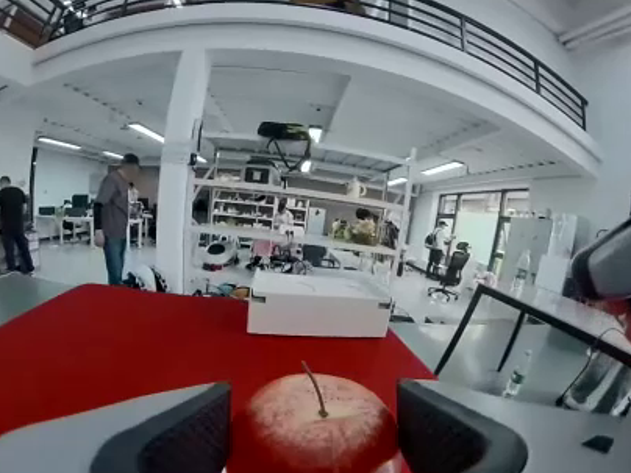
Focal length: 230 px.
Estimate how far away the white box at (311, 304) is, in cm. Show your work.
Actual span: about 24.1 cm
Endpoints: (249, 302), (390, 307)
Span in the image = sqrt((390 - 249)^2 + (307 - 302)^2) = 141 px
Distance from the camera = focal length * actual span / span in the image = 230 * 24.1 / 141 = 39.3 cm
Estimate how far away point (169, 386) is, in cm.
23.7
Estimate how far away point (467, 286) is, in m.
4.83
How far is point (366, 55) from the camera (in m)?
1.62
